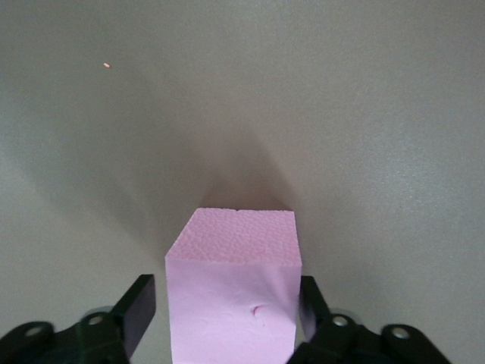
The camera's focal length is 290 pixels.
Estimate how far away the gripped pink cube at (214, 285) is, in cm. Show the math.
Real size: about 5.7 cm
Edges: (167, 285), (298, 285)
Size in the image = 298 - 167 = 131 px
Depth = focal length * real size / size in the image = 290 * 5.7 / 131 = 12.6 cm
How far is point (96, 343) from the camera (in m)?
0.090
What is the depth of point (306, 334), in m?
0.133
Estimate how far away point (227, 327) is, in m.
0.132
